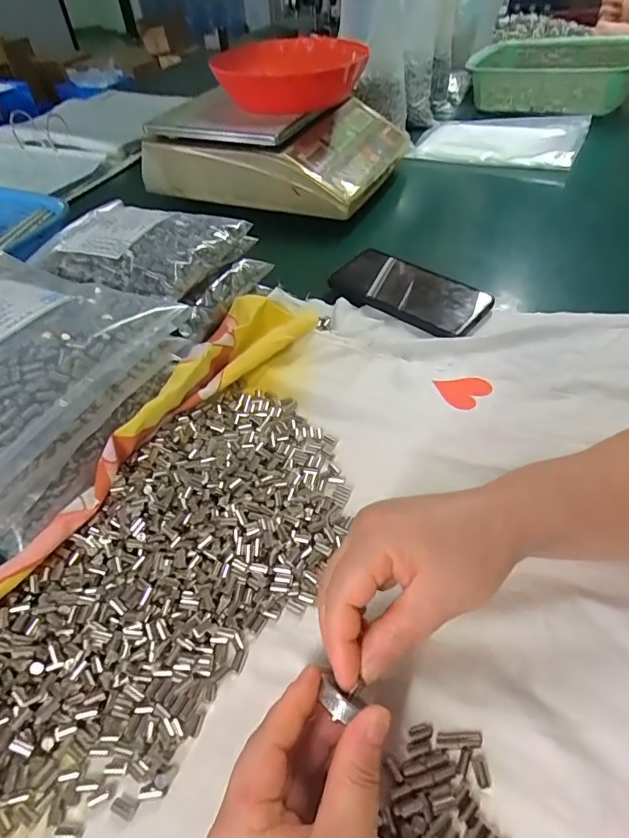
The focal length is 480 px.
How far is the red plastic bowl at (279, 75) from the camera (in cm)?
66.4
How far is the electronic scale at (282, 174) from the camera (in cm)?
70.2
